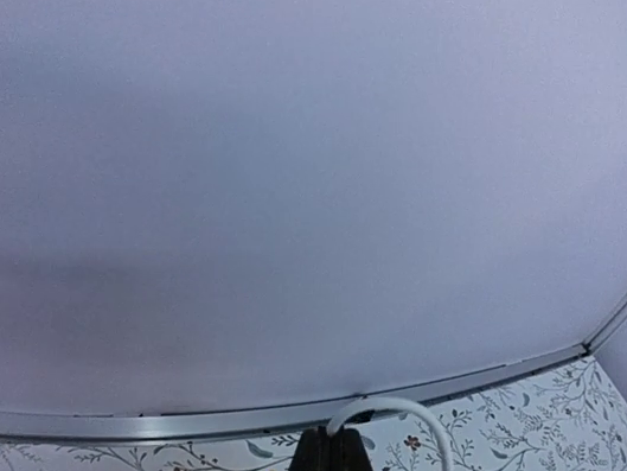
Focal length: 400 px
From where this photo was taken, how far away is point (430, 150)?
0.230 m.
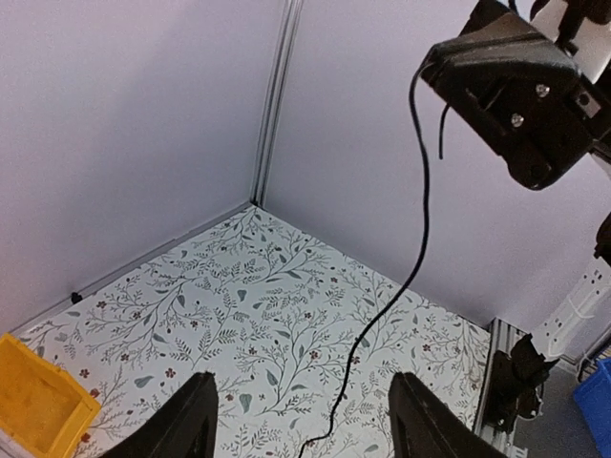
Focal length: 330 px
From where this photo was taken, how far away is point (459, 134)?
0.605 m.
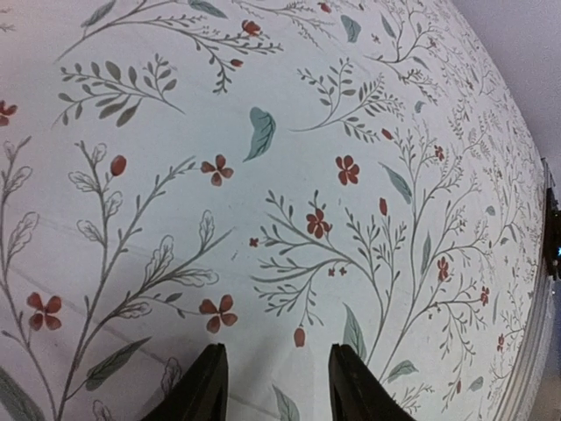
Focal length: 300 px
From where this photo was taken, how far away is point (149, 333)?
0.089 m.
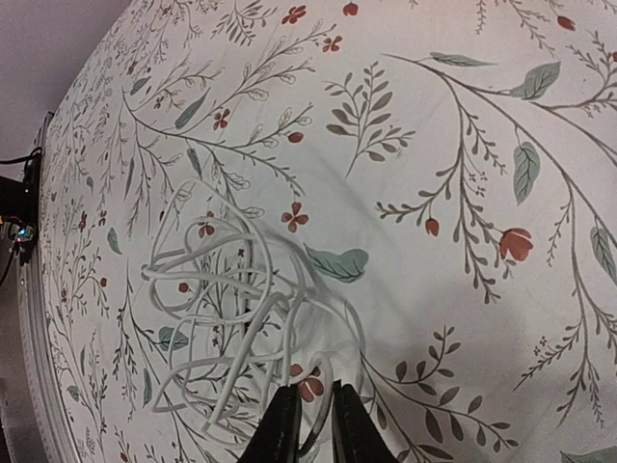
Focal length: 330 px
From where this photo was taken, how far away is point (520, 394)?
0.083 m.
